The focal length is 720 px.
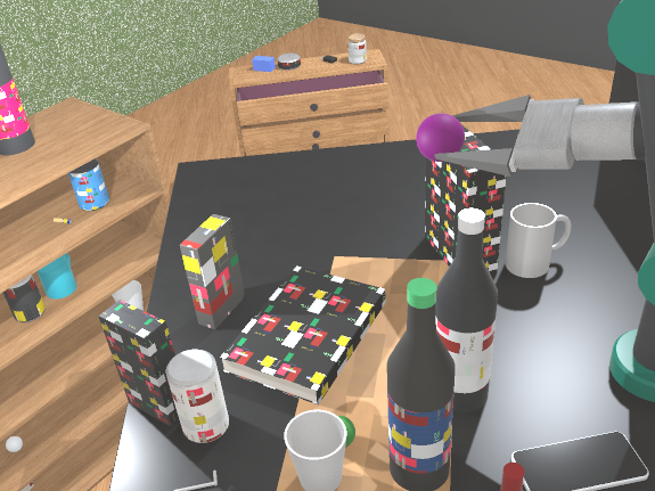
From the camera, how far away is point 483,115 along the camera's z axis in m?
1.00

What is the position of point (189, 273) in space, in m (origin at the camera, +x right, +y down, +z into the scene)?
(-0.214, 0.044, 1.104)

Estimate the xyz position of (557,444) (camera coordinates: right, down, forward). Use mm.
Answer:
(295, 256, 924)

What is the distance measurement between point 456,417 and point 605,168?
73.5 cm

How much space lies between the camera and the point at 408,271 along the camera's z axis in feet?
4.08

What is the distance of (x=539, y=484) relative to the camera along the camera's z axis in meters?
0.88

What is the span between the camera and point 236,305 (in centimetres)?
120.0

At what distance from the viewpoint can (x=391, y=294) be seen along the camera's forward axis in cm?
119.9

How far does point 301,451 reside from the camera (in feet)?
2.98

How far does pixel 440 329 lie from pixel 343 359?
0.20 m

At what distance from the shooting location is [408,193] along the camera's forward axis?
1450mm

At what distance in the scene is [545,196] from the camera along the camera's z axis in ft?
4.61

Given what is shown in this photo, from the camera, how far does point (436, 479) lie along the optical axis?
87.8cm

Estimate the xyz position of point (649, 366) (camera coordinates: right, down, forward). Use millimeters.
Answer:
(433, 163, 979)
